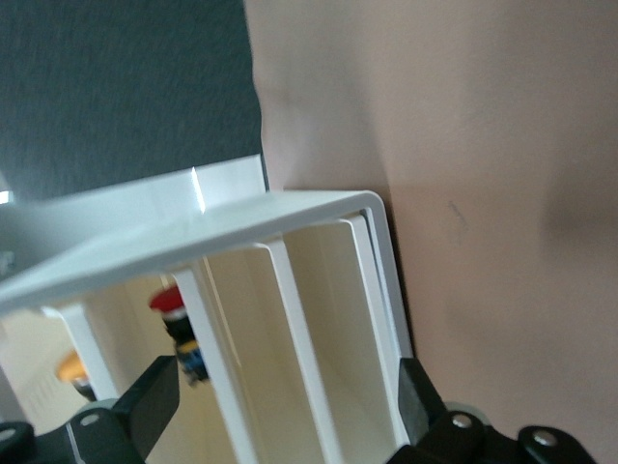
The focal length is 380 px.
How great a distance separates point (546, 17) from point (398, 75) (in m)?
0.10

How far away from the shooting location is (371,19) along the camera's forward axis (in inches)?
9.60

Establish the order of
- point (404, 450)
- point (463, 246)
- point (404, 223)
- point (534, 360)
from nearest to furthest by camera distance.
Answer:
point (404, 450) → point (534, 360) → point (463, 246) → point (404, 223)

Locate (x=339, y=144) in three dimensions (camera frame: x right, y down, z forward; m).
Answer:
(0.025, -0.085, 0.348)

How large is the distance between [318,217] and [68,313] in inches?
6.64

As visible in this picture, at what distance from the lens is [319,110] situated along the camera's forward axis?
37.4 centimetres

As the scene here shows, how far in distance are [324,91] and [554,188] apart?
24.4 centimetres

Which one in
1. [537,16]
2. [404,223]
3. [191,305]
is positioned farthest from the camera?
[404,223]

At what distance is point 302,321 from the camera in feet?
0.92

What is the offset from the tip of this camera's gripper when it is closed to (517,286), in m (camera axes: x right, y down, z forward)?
(0.112, -0.037, 0.021)

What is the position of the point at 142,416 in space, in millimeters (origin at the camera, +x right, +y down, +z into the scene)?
(-54, 58, 119)

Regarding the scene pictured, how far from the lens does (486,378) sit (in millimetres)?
228

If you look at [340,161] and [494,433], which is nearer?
[494,433]

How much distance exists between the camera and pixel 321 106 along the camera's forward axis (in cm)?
36.5

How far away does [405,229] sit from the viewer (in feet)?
0.91

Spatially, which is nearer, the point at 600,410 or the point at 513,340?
the point at 600,410

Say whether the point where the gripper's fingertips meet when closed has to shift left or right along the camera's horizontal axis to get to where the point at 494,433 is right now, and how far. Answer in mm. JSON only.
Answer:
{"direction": "right", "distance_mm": 62}

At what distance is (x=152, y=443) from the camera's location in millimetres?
128

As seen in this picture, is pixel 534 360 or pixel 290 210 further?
pixel 290 210

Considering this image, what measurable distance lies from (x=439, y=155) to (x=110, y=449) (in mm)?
200

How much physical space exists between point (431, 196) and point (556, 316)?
9.7 centimetres

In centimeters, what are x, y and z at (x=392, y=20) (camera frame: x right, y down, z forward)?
(4.8, -12.9, 22.3)

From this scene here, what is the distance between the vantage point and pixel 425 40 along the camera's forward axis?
0.658 ft

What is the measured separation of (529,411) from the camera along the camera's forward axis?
19.9cm

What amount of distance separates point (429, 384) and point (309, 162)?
0.35m

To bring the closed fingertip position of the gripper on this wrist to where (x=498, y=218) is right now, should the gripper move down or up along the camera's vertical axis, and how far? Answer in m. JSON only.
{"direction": "up", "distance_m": 0.071}

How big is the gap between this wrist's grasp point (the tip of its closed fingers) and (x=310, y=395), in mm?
145
